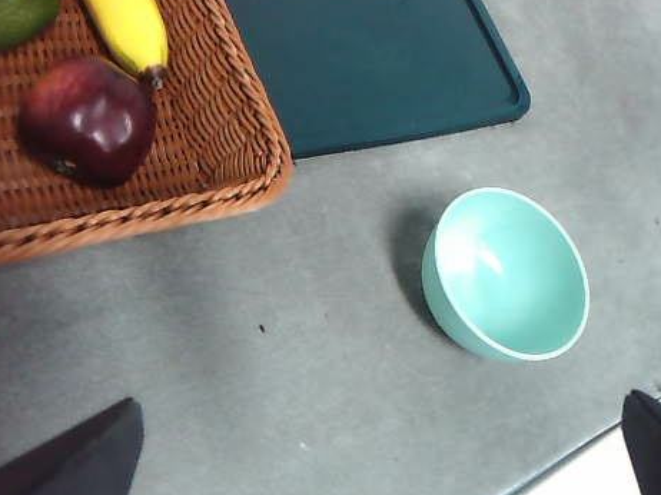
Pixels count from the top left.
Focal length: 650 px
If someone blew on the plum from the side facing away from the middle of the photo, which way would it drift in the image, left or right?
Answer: Right.
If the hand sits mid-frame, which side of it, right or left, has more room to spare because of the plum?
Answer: Right.
